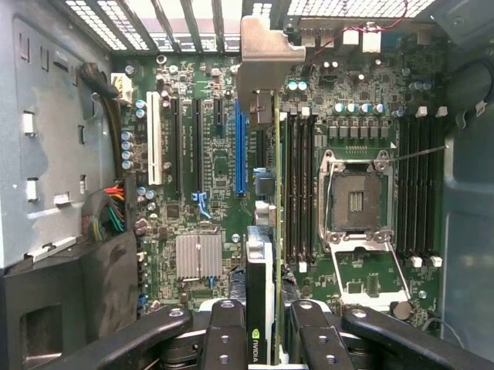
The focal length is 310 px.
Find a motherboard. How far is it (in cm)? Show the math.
Location: (352, 103)
Endpoints: (128, 173), (440, 181)
Size in pixels = √((440 - 128)² + (181 - 173)²) = 312 px
Actual size ≈ 31.4 cm
Distance = focal length · actual size / size in pixels = 310 · 31.4 / 312 = 31.2 cm
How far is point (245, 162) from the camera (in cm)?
29.8
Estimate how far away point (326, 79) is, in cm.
28.6
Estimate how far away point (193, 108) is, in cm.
28.8
